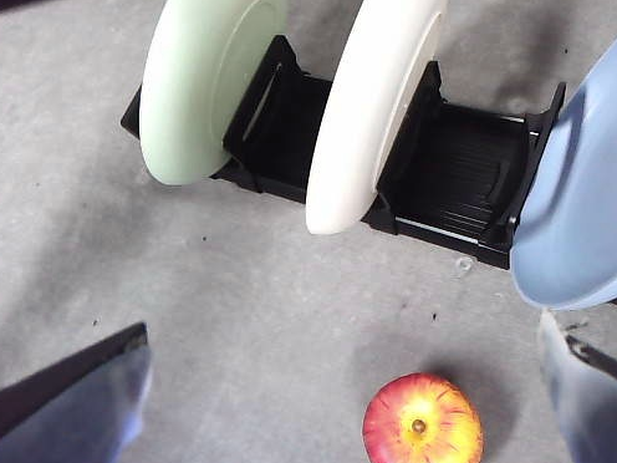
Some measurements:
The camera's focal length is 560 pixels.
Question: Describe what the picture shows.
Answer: A black rack holds pale green, white and blue dishes on a grey surface, with a red and yellow apple nearby and gripper fingers at the edges.

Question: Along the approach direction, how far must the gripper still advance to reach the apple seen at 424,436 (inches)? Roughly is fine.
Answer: 6 inches

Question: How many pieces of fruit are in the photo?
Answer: There is one piece of fruit.

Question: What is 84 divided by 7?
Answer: 84 divided by 7 is 12.

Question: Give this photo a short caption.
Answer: Dishes in a black rack near an apple

